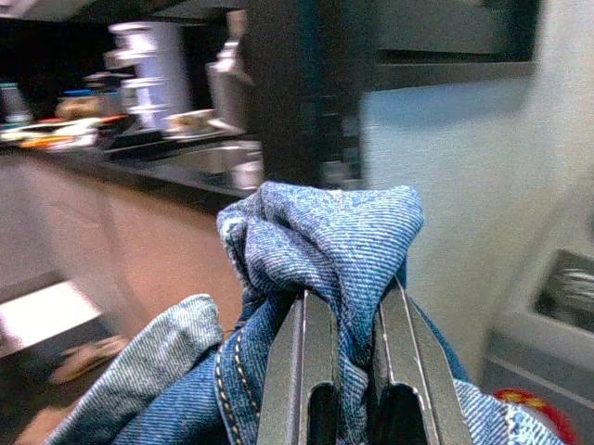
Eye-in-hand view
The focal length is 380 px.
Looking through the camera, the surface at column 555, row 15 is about 60.6 centimeters away.
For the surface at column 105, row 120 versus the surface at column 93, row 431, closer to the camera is the surface at column 93, row 431.
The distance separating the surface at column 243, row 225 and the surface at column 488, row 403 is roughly 7.5 centimeters.
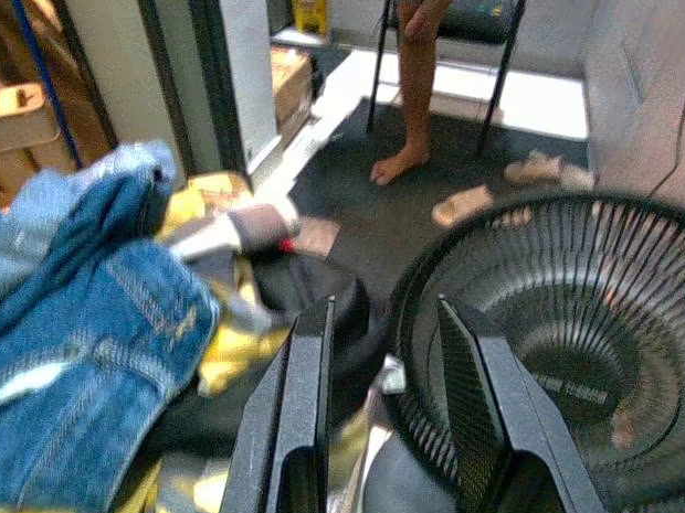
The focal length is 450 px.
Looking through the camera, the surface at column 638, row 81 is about 103.1 centimeters away.
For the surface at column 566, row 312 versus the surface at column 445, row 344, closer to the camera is the surface at column 445, row 344.
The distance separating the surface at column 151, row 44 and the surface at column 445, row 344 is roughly 92.5 centimeters.
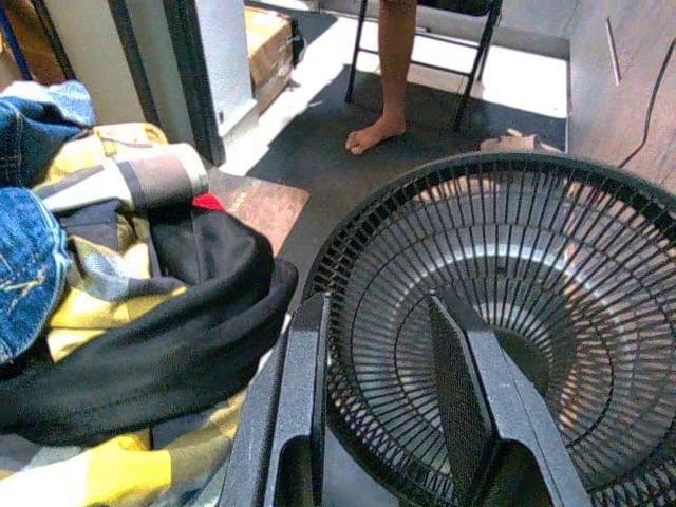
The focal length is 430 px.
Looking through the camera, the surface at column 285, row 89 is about 131.9 centimeters away.
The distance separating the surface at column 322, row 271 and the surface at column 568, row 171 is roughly 19.8 centimeters.
